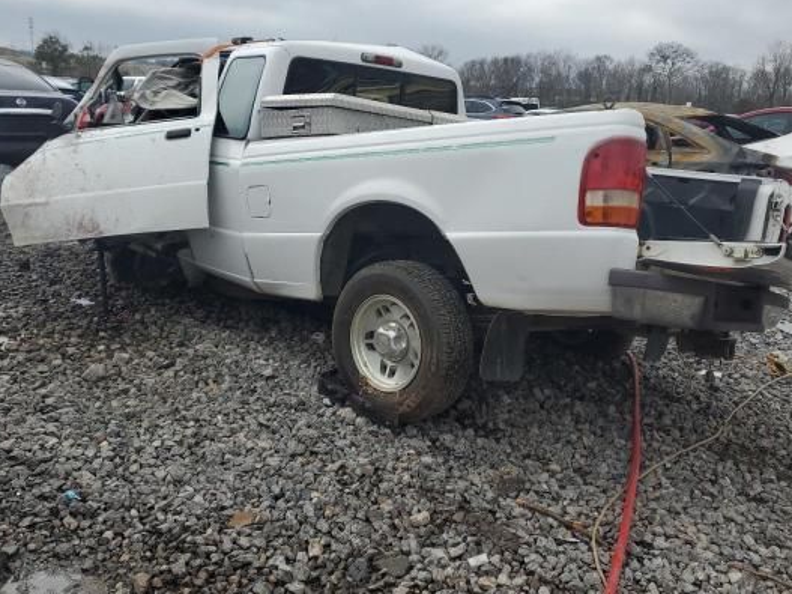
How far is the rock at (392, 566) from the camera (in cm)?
268.2
